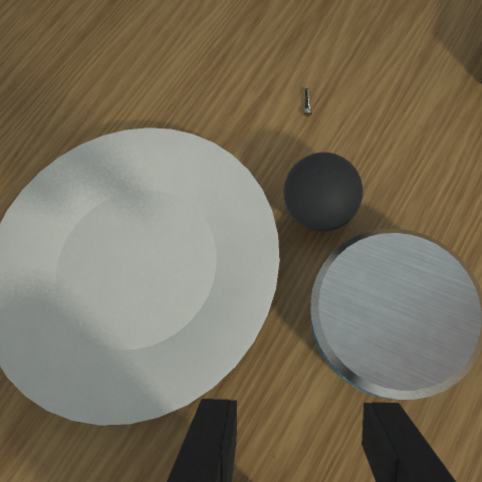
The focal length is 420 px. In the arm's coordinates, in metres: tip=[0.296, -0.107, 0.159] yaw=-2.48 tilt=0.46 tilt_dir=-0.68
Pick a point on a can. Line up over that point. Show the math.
Can: at (398, 314)
Where the gripper would land: (306, 404)
Error right in the image ≈ 0.045 m
Error up in the image ≈ 0.043 m
Image right, in the arm's axes = (cos(yaw), sin(yaw)) = (cos(-2.48), sin(-2.48)) = (-0.789, -0.614)
Image up, in the arm's axes = (-sin(yaw), cos(yaw)) = (0.614, -0.789)
Move = error right × image right + error up × image up = 0.045 × (-0.789, -0.614) + 0.043 × (0.614, -0.789) = (-0.009, -0.062) m
New position = tip + move = (0.296, -0.107) + (-0.009, -0.062) = (0.287, -0.169) m
Distance to move = √((-0.009)² + (-0.062)²) = 0.063 m
Lined up already (within 0.02 m)? 0.063 ≥ 0.02, so no
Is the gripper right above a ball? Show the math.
Ball: at (322, 192)
Where the gripper would land: (306, 404)
Error right in the image ≈ 0.010 m
Error up in the image ≈ 0.106 m
Image right, in the arm's axes = (cos(yaw), sin(yaw)) = (cos(-2.48), sin(-2.48)) = (-0.789, -0.614)
Image up, in the arm's axes = (-sin(yaw), cos(yaw)) = (0.614, -0.789)
Move = error right × image right + error up × image up = 0.010 × (-0.789, -0.614) + 0.106 × (0.614, -0.789) = (0.057, -0.090) m
New position = tip + move = (0.296, -0.107) + (0.057, -0.090) = (0.353, -0.197) m
Distance to move = √(0.057² + (-0.090)²) = 0.107 m
Lined up (within 0.02 m)? 0.107 ≥ 0.02, so no
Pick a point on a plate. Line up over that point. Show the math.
Plate: at (130, 276)
Where the gripper would land: (306, 404)
Error right in the image ≈ -0.107 m
Error up in the image ≈ 0.072 m
Image right, in the arm's axes = (cos(yaw), sin(yaw)) = (cos(-2.48), sin(-2.48)) = (-0.789, -0.614)
Image up, in the arm's axes = (-sin(yaw), cos(yaw)) = (0.614, -0.789)
Move = error right × image right + error up × image up = -0.107 × (-0.789, -0.614) + 0.072 × (0.614, -0.789) = (0.129, 0.009) m
New position = tip + move = (0.296, -0.107) + (0.129, 0.009) = (0.425, -0.098) m
Distance to move = √(0.129² + 0.009²) = 0.129 m
Lined up already (within 0.02 m)? 0.129 ≥ 0.02, so no
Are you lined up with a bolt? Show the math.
Bolt: at (307, 107)
Where the gripper would land: (306, 404)
Error right in the image ≈ 0.004 m
Error up in the image ≈ 0.189 m
Image right, in the arm's axes = (cos(yaw), sin(yaw)) = (cos(-2.48), sin(-2.48)) = (-0.789, -0.614)
Image up, in the arm's axes = (-sin(yaw), cos(yaw)) = (0.614, -0.789)
Move = error right × image right + error up × image up = 0.004 × (-0.789, -0.614) + 0.189 × (0.614, -0.789) = (0.113, -0.152) m
New position = tip + move = (0.296, -0.107) + (0.113, -0.152) = (0.409, -0.259) m
Distance to move = √(0.113² + (-0.152)²) = 0.189 m
Lined up (within 0.02 m)? 0.189 ≥ 0.02, so no
